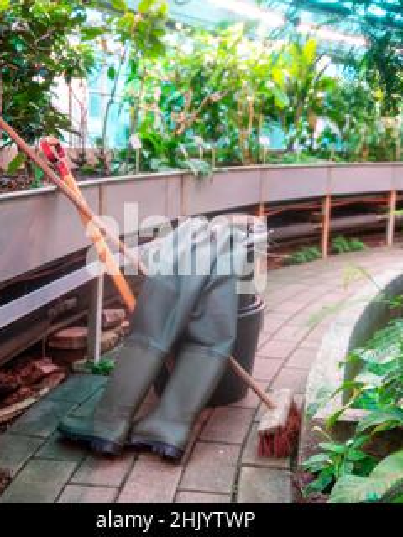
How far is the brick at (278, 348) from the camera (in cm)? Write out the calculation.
Opposite edges: (258, 348), (292, 350)
True span ≈ 19.4 cm
Span in pixels = √((292 - 258)² + (350 - 348)²) = 34 px
Focal length ≈ 730 px
Depth = focal length × true span / span in pixels = 730 × 19.4 / 34 = 416.5 cm
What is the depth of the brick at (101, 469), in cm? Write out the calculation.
Opposite edges: (70, 481), (133, 456)
True span ≈ 24.9 cm
Span in pixels = √((133 - 70)² + (481 - 456)²) = 68 px
Depth = focal length × true span / span in pixels = 730 × 24.9 / 68 = 267.3 cm
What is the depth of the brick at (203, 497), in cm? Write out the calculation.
Opposite edges: (175, 496), (230, 496)
True span ≈ 18.9 cm
Span in pixels = 230 - 175 = 55 px
Depth = focal length × true span / span in pixels = 730 × 18.9 / 55 = 250.9 cm
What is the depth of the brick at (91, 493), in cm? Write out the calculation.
Opposite edges: (61, 494), (116, 495)
True span ≈ 19.2 cm
Span in pixels = √((116 - 61)² + (495 - 494)²) = 55 px
Depth = focal length × true span / span in pixels = 730 × 19.2 / 55 = 254.8 cm
